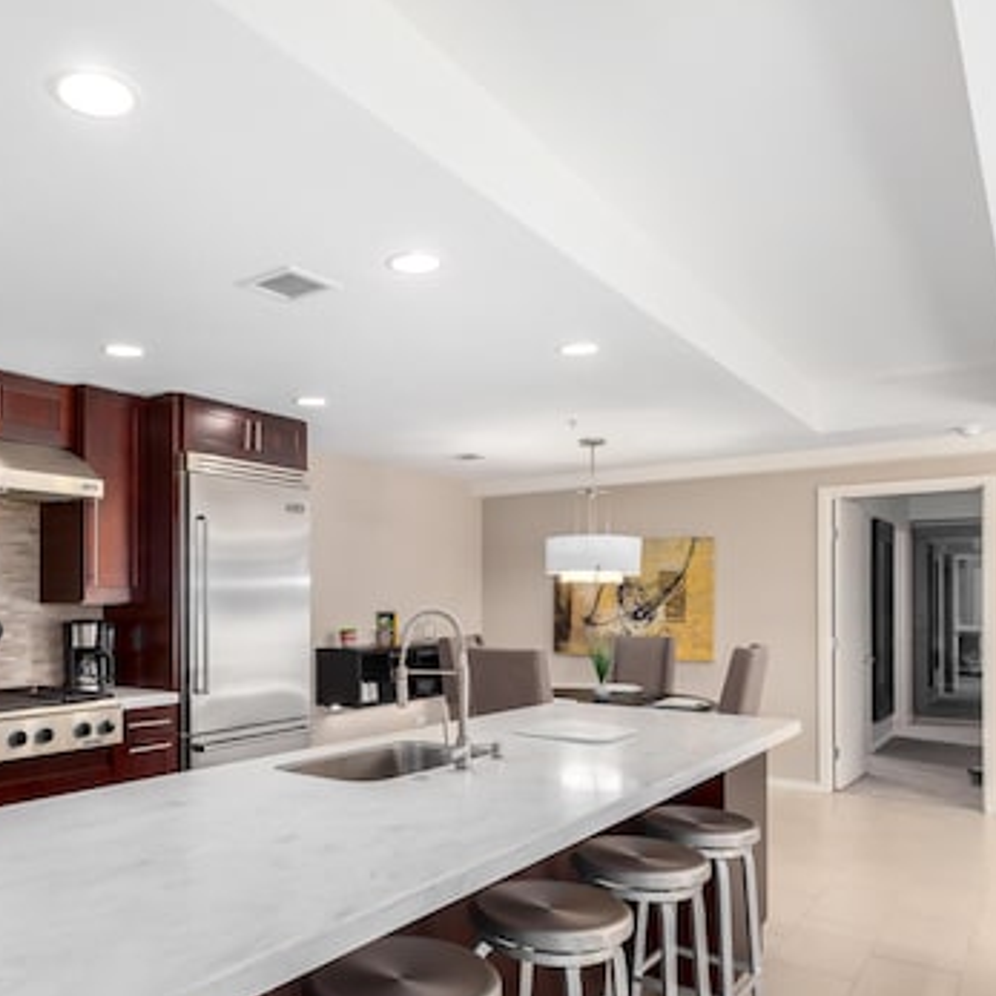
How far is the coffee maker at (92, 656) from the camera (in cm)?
448.6
